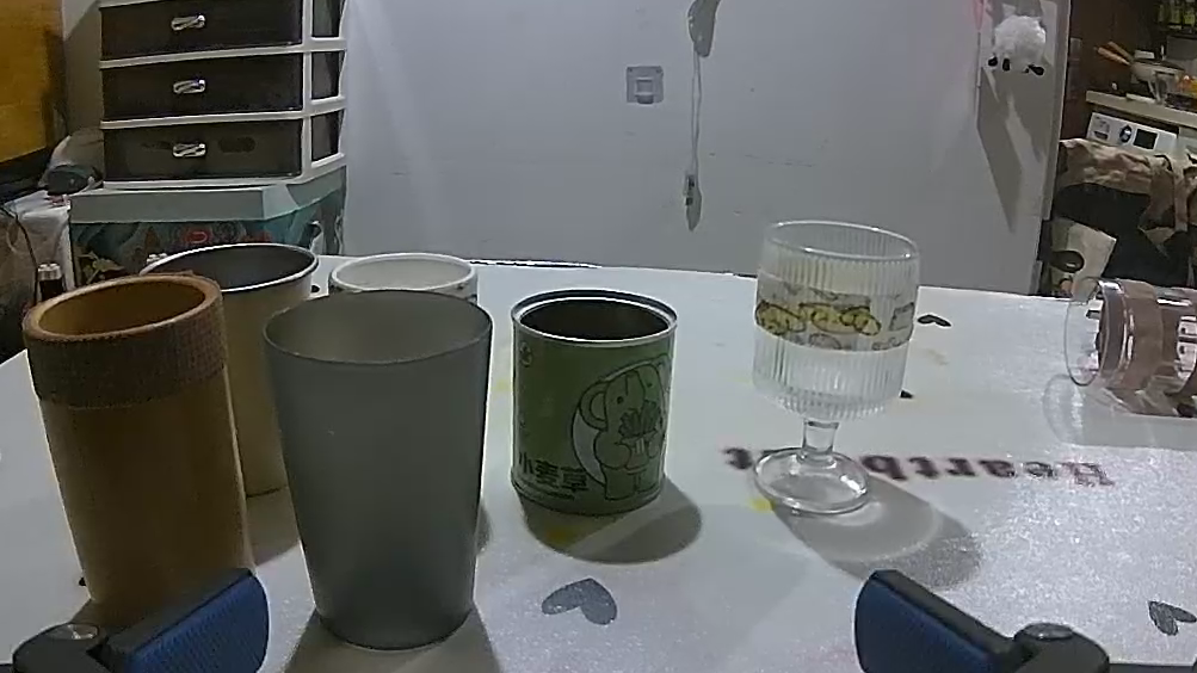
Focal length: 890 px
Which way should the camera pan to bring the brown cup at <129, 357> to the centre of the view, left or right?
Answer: Left.
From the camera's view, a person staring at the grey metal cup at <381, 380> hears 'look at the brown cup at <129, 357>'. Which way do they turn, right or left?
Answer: Left.
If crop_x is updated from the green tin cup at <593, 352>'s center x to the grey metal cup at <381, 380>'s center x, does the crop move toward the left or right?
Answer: Left.
